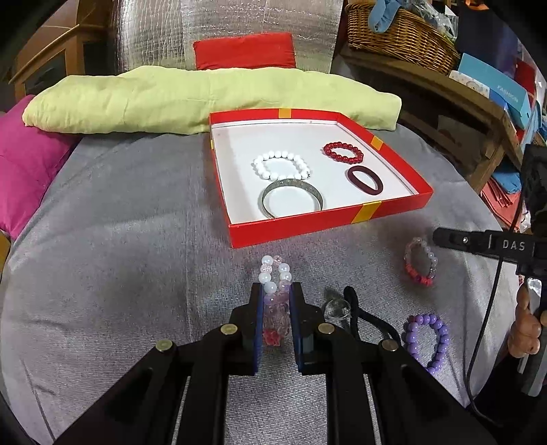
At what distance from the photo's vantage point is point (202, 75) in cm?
30.0

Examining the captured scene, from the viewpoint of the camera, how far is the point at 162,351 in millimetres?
61

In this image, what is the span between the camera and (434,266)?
0.18 metres

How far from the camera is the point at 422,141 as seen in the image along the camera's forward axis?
17.59 inches

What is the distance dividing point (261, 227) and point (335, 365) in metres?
0.12

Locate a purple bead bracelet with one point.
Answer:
(427,339)

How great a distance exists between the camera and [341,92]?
383 mm

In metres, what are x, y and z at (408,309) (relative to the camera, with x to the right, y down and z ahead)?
(0.118, 0.064, 0.146)

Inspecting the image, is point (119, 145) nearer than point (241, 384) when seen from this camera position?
No

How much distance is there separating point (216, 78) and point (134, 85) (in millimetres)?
160

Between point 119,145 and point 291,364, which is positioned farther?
point 119,145

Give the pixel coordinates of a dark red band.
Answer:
(365, 180)

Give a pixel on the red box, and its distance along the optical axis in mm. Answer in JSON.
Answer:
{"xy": [308, 233], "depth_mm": 192}

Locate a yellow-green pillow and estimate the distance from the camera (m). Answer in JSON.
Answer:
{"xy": [205, 99], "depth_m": 0.293}

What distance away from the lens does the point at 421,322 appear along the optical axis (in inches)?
5.19

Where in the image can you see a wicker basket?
(400, 34)

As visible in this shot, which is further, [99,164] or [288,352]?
[99,164]

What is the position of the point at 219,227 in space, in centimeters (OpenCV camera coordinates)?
(-5.0, -0.7, 19.3)

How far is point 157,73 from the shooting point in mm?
339

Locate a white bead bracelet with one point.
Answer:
(280, 166)

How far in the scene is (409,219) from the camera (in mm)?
220

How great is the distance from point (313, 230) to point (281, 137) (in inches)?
7.55

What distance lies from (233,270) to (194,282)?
3.3 cm
